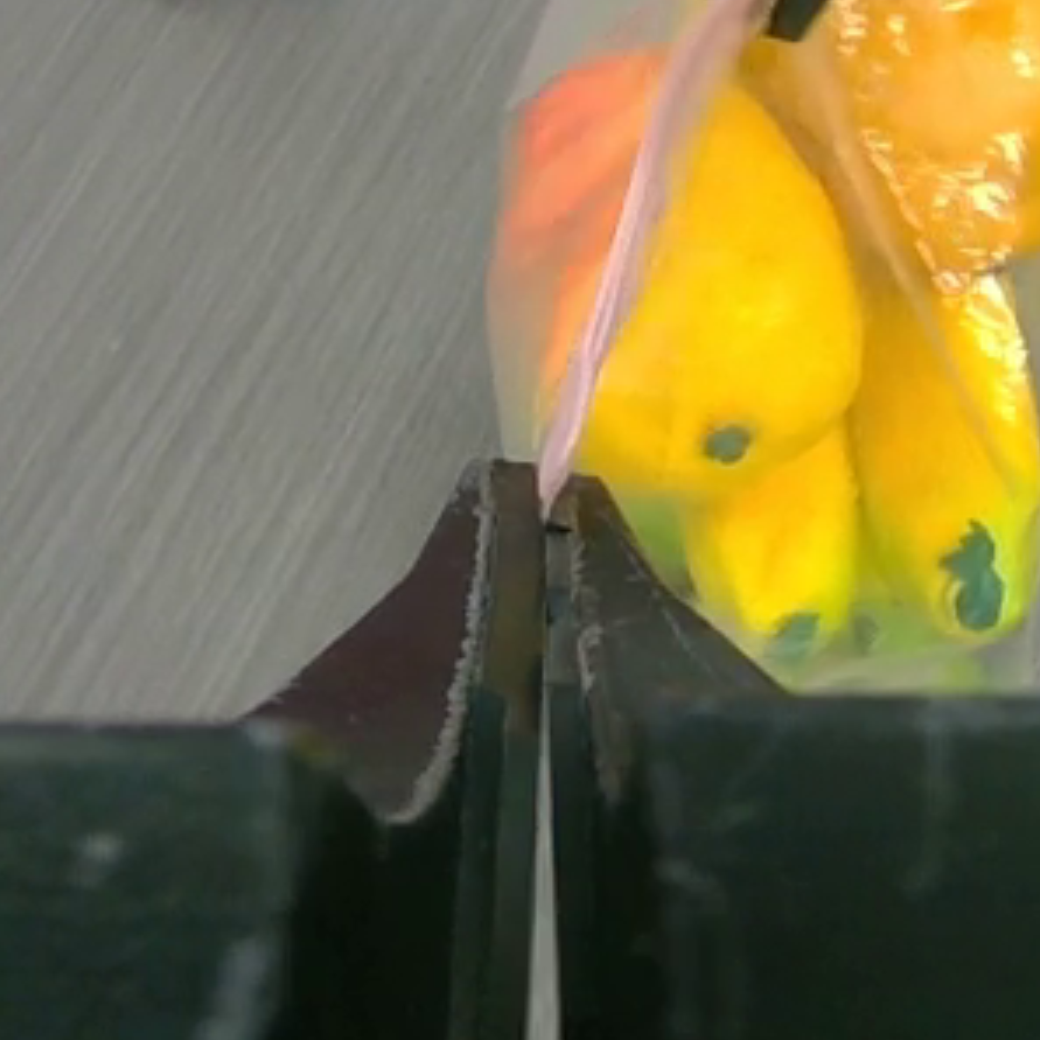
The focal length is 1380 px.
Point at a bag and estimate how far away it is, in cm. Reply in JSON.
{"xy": [796, 267], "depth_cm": 20.7}
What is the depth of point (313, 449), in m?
0.486
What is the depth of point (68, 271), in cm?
53.6
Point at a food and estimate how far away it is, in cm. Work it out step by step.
Location: (943, 425)
Edge pixels: (925, 296), (975, 643)
Size in pixels = sqrt((975 - 925)^2 + (643 - 296)^2) = 351 px
Real size ≈ 5.6 cm
Distance = focal length * real size / size in pixels = 1380 * 5.6 / 351 = 22.0 cm
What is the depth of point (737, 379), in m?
0.201
